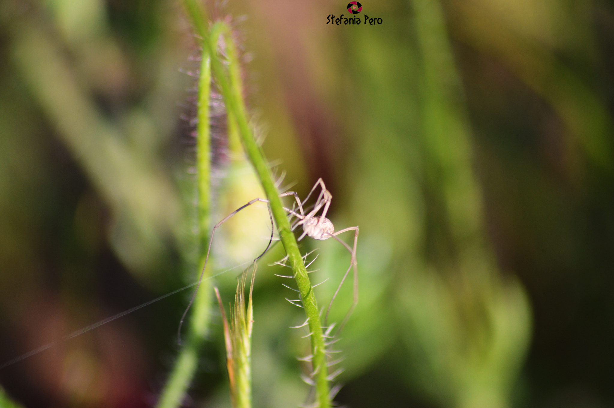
Compute the depth of the hairy green stem at (277,209) in camera coordinates. No need to be exact.

~6 cm

